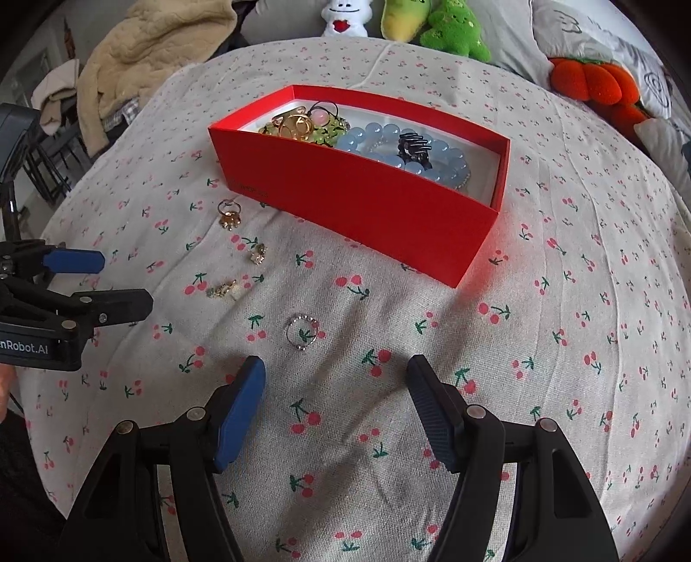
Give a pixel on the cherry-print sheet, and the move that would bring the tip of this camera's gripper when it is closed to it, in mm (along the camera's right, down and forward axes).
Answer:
[539, 346], offset (106, -8, -19)

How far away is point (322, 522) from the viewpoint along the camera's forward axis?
0.07m

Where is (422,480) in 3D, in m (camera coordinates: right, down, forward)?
(0.033, 0.074, 0.083)

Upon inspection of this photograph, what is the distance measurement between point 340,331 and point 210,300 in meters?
0.07

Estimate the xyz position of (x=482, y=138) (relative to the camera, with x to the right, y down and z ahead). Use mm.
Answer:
(95, -103, 136)

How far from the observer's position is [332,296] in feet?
0.45

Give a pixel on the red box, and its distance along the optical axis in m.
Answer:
[367, 202], 0.125 m

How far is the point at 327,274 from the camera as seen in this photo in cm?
14.5

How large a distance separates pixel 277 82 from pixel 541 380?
45.8cm

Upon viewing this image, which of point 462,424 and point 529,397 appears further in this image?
point 529,397

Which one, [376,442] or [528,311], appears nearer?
[376,442]

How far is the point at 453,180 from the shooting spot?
4.97 inches

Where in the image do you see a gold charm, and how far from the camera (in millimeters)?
[222,288], 142 millimeters

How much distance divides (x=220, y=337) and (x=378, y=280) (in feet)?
0.29

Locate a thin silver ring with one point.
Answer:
(302, 331)

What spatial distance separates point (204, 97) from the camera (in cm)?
33.2

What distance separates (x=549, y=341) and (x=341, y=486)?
0.418ft

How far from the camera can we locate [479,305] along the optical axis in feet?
0.41

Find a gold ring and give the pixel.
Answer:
(228,213)

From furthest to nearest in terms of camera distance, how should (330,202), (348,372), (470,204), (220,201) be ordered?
(220,201) → (330,202) → (348,372) → (470,204)

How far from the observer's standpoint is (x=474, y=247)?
4.26 inches

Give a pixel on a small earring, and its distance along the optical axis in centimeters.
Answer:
[257, 254], 15.4 centimeters

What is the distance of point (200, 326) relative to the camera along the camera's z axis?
12.9cm
